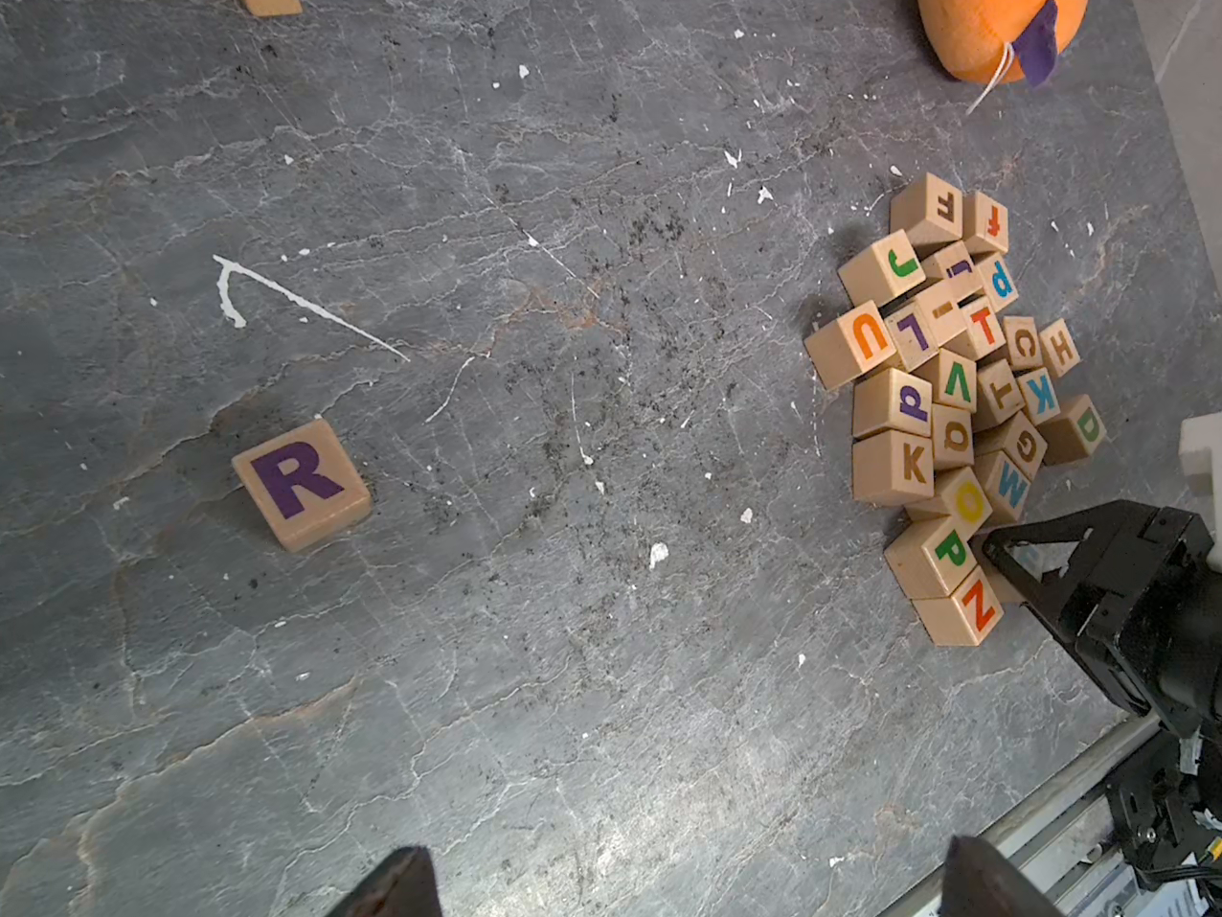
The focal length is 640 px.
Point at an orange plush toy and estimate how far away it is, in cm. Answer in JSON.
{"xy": [1001, 22], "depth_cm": 38.0}
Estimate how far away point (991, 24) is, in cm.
38.2
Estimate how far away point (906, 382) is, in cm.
33.8
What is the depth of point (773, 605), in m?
0.316
